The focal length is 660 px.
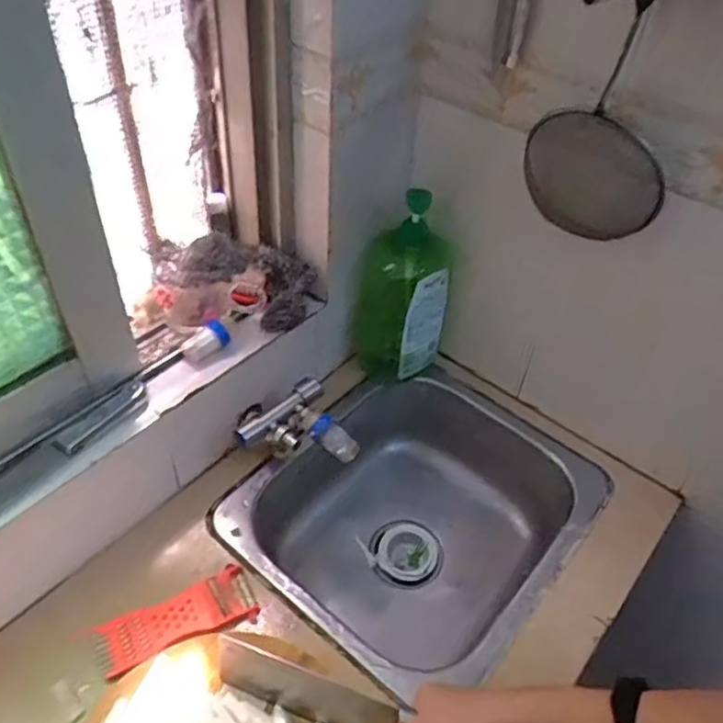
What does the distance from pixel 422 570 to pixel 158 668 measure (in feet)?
1.334

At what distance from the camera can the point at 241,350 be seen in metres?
0.807

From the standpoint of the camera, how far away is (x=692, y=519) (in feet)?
2.675

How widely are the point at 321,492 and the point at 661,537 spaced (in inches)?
18.27

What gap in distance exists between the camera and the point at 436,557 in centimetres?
95.2

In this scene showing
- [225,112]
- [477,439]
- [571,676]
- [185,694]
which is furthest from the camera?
[477,439]

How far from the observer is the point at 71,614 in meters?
0.729

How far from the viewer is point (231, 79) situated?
2.488 ft

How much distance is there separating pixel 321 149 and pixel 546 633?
0.597m

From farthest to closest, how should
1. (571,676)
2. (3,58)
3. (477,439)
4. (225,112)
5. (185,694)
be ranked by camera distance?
(477,439)
(225,112)
(571,676)
(185,694)
(3,58)

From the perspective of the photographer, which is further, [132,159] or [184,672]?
[132,159]

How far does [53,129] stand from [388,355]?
517 mm

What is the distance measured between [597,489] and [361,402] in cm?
34.7

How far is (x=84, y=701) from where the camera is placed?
66.2cm

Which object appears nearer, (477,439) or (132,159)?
(132,159)

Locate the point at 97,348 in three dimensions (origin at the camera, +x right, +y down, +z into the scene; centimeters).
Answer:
(-27.9, -1.4, 70.2)

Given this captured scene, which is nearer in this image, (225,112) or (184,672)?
(184,672)

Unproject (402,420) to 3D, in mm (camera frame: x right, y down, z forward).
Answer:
(62, 88, 986)

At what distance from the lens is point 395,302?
88.1 centimetres

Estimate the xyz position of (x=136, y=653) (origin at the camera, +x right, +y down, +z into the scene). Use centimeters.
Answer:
(-23.4, 30.3, 68.6)

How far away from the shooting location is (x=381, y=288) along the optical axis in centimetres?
86.9

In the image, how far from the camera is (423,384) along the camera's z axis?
949 mm

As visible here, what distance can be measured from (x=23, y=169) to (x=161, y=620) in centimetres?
47.1
